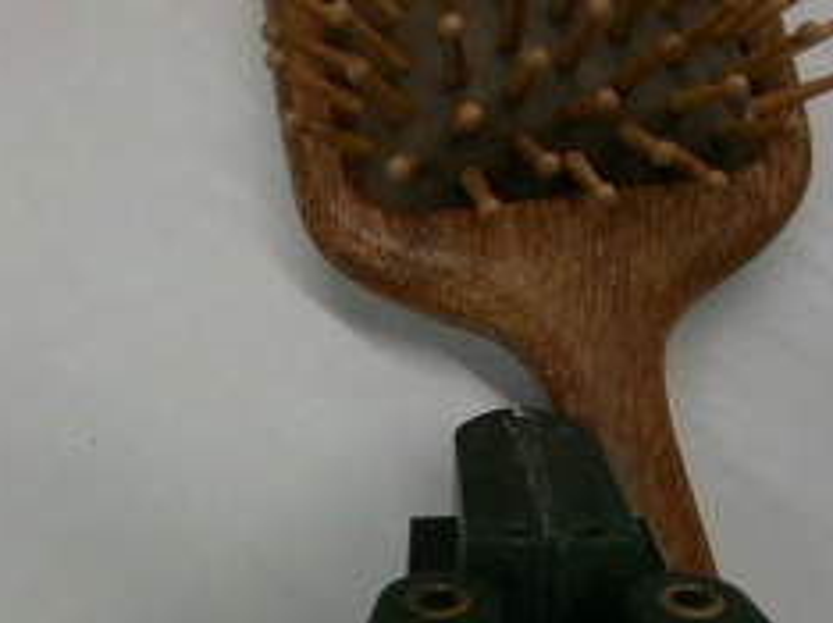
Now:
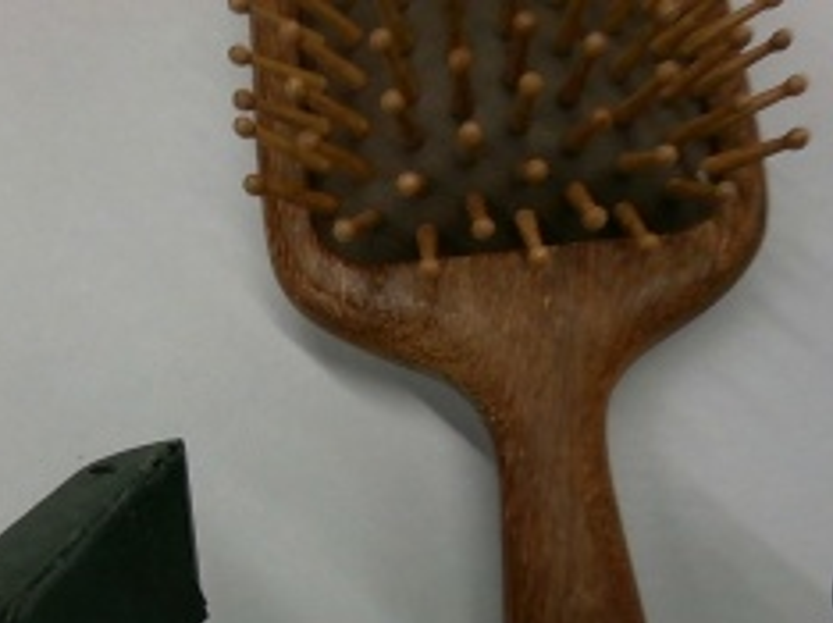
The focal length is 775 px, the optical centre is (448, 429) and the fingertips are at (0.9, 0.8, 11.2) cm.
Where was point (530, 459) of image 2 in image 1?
[593, 412]
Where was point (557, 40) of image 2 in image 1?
out of view
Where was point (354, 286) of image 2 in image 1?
[394, 236]
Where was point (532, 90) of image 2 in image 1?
[598, 14]
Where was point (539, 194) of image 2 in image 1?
[591, 134]
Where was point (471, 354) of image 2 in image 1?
[524, 305]
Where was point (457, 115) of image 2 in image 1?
[504, 51]
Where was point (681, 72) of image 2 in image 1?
[740, 5]
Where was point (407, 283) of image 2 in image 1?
[451, 232]
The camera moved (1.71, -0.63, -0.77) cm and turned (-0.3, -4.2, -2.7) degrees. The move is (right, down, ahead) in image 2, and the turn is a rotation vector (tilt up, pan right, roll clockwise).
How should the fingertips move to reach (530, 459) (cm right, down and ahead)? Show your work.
In image 1: (593, 412)
Lens distortion: small
With the camera's turn undone = (593, 412) rotated by (0.3, 4.2, 2.7) degrees = (653, 416)
Parallax in x = 653 − 530 = 123 px
Pixels from centre = 653 − 448 = 205 px
Depth = (focal length × move right − pixels from centre × move ahead) / parallax = (775 × 1.71 − 205 × (-0.77)) / 123 = (1325.25 − (-157.85)) / 123 = 1483.1 / 123 = 12.1 cm
Right of the camera = (x − centre x) × depth / focal length = (530 − 448) × 12.1 / 775 = 1.3 cm
Down from the camera = (y − centre y) × depth / focal length = (459 − 429) × 12.1 / 775 = 0.5 cm
From the fingertips = (right, down, depth) − fingertips = (1.3, 0.5, 12.1) − (0.9, 0.8, 11.2) = (0.4, -0.3, 0.9) cm
Would the fingertips close on that exact spot? maybe
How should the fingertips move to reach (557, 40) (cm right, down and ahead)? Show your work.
In image 1: out of view, so can't triangulate
Estimated depth ≈ 10.7 cm
Right of the camera = (x − centre x) × depth / focal length = (557 − 448) × 10.7 / 775 = 1.5 cm
Down from the camera = (y − centre y) × depth / focal length = (40 − 429) × 10.7 / 775 = -5.4 cm
From the fingertips = (right, down, depth) − fingertips = (1.5, -5.4, 10.7) − (0.9, 0.8, 11.2) = (0.6, -6.2, -0.5) cm
Would the fingertips close on that exact spot? no
